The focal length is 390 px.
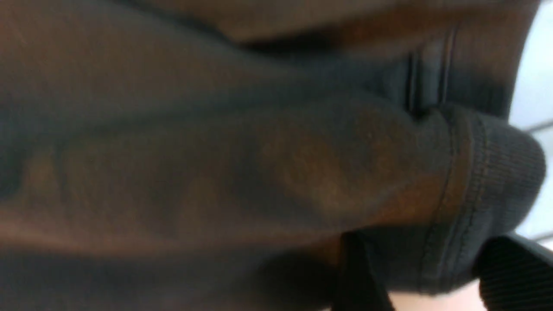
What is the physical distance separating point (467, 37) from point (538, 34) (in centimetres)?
2.2

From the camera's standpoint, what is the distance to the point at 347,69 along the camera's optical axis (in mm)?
113

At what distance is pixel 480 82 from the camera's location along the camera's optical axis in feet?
0.384

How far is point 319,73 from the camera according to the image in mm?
113

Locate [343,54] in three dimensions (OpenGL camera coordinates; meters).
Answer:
(0.017, 0.031, -0.112)

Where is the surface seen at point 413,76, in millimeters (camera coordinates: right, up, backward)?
(38, 25, -115)

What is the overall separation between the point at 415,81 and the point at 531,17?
0.123 ft

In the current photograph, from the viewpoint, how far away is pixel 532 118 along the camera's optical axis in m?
0.121

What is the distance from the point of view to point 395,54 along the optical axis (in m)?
0.114

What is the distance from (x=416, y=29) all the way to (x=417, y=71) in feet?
0.038

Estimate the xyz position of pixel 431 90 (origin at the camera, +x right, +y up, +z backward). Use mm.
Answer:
(43, 21, -116)

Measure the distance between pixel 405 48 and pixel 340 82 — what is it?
0.069 ft

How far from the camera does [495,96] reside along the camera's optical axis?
118 millimetres

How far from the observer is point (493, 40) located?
0.376 feet

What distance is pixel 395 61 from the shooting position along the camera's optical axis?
115 millimetres

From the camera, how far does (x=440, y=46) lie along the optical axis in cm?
11.4
